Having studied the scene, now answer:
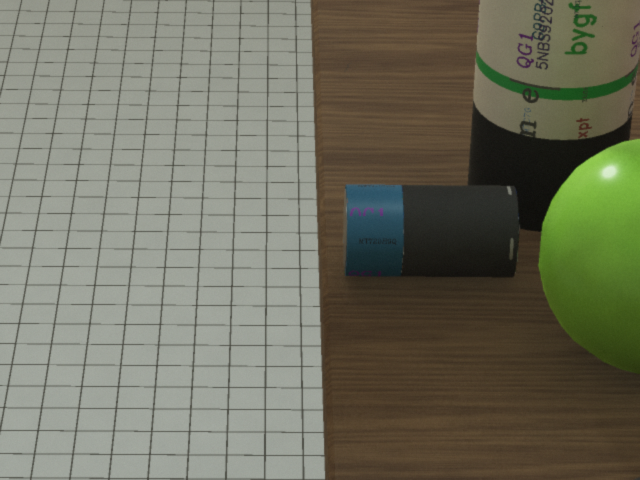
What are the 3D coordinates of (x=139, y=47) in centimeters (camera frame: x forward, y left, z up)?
(290.4, 24.2, 25.8)

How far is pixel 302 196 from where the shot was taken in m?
2.58

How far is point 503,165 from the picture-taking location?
2.642 ft

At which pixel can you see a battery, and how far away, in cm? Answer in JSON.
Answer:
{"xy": [430, 230], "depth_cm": 76.4}

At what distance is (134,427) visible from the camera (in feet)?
7.20

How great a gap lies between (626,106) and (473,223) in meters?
0.08

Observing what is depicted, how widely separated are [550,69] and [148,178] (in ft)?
6.10

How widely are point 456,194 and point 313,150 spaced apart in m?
1.91

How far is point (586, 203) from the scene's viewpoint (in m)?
0.71

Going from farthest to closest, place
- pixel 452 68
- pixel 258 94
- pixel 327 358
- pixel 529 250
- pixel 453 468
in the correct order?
pixel 258 94 > pixel 452 68 > pixel 529 250 > pixel 327 358 > pixel 453 468

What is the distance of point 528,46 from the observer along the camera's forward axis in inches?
30.51

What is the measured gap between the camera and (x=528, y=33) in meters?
0.77

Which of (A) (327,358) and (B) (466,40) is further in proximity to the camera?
(B) (466,40)

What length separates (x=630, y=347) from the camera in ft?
2.31

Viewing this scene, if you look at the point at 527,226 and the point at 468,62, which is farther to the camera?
the point at 468,62

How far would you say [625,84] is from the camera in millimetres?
792

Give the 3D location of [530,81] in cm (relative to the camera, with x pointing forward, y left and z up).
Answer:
(78.2, -7.6, 5.7)

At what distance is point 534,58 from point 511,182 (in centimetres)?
5.3
